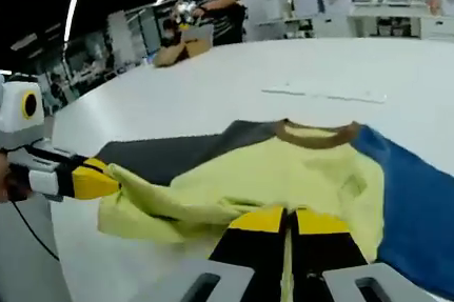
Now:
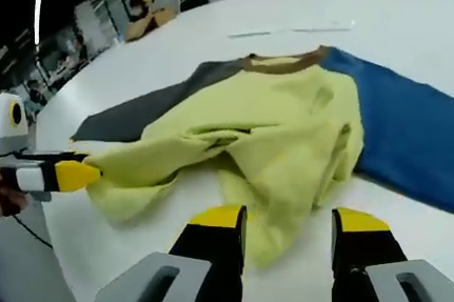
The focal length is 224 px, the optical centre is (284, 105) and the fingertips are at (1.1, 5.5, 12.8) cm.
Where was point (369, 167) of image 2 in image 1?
[383, 258]
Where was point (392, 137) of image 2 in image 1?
[407, 228]
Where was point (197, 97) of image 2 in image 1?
[229, 158]
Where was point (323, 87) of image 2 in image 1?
[353, 172]
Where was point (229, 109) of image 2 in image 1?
[260, 181]
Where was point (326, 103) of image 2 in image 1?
[354, 190]
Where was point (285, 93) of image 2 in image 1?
[316, 172]
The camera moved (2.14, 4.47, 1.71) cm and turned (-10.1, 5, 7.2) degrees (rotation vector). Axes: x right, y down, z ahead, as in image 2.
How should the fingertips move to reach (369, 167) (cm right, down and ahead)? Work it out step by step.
In image 1: (383, 258)
Lens distortion: too large to triangulate
Estimated depth ≈ 16.3 cm
Right of the camera ≈ 6.7 cm
Down from the camera ≈ 5.0 cm
Offset = (right, down, depth) - fingertips = (6.7, 5.0, 16.3) - (1.1, 5.5, 12.8) = (5.6, -0.5, 3.5) cm
Between the fingers? no
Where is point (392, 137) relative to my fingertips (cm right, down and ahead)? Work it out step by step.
In image 1: (407, 228)
Lens distortion: too large to triangulate
Estimated depth ≈ 18.0 cm
Right of the camera ≈ 9.5 cm
Down from the camera ≈ 2.8 cm
Offset = (right, down, depth) - fingertips = (9.5, 2.8, 18.0) - (1.1, 5.5, 12.8) = (8.4, -2.7, 5.2) cm
Between the fingers? no
